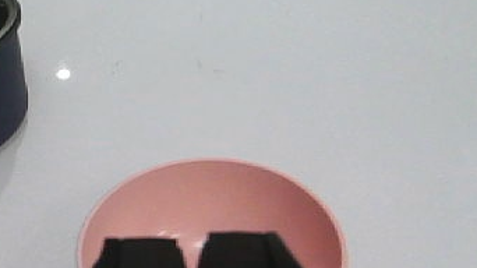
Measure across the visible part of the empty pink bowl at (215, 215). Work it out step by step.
Actual span: about 13.1 cm
Edge pixels: (87, 218), (340, 232)
Span in the image = sqrt((340 - 87)^2 + (232 - 218)^2) = 253 px
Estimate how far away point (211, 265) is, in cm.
10.5
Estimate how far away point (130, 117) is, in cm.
54.0
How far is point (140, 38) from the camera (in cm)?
65.2
